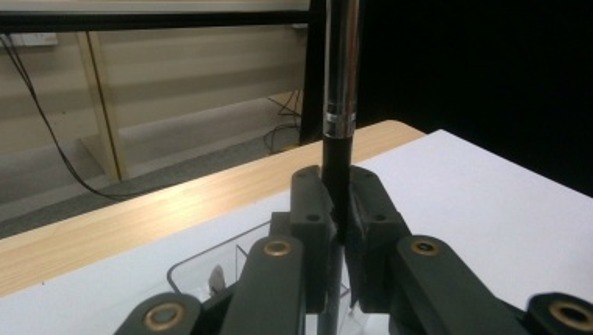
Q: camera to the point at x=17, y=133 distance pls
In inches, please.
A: 43.5 inches
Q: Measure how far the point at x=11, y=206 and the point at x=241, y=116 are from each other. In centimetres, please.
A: 119.6 centimetres
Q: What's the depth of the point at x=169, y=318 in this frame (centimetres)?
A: 5.6 centimetres
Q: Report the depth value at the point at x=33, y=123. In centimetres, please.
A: 112.4 centimetres
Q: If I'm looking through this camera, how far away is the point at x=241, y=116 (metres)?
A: 2.101 metres
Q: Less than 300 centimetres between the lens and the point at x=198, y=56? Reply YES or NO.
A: YES
